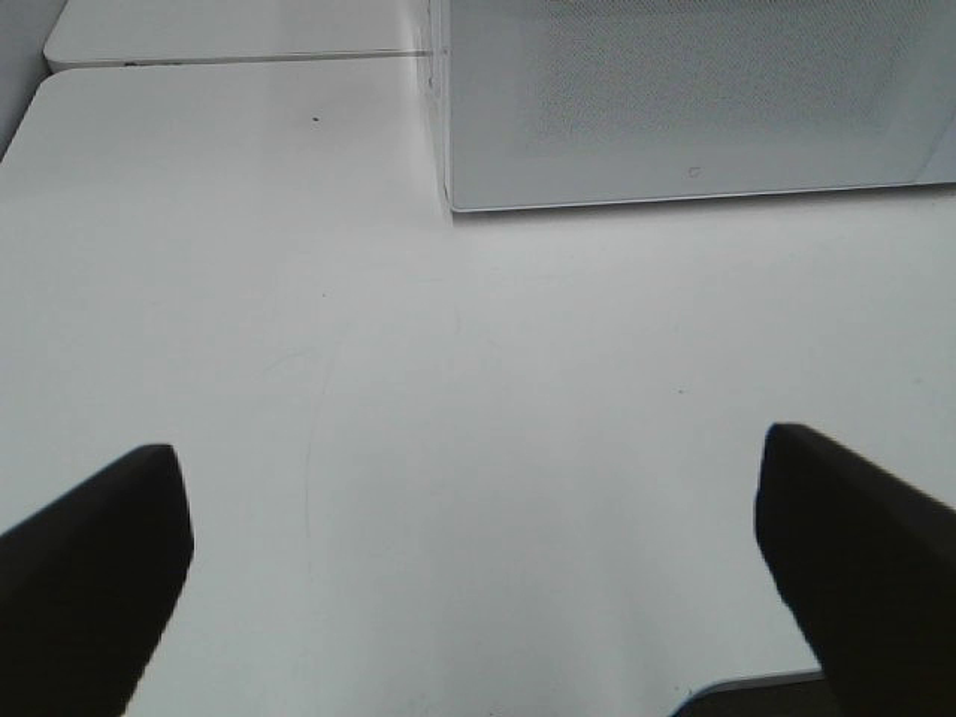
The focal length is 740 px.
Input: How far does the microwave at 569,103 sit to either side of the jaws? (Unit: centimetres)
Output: I'd say 6.5 cm to the right.
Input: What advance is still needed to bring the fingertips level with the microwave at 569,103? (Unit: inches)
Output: The microwave at 569,103 is 14.9 in ahead.
